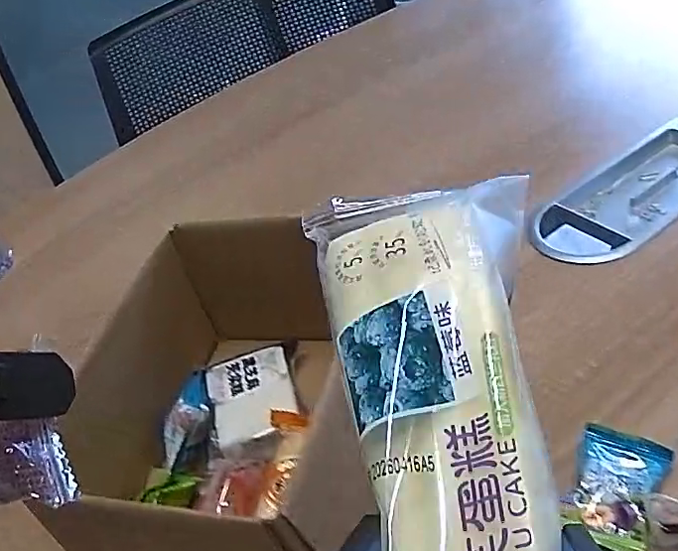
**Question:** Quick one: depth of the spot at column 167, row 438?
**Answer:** 16.2 in.

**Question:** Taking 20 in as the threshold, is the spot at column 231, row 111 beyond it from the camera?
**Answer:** Yes.

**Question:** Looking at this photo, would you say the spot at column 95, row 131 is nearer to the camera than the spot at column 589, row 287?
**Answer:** No.

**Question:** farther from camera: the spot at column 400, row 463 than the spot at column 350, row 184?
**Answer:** No.

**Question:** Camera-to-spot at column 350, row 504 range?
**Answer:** 12.3 in.

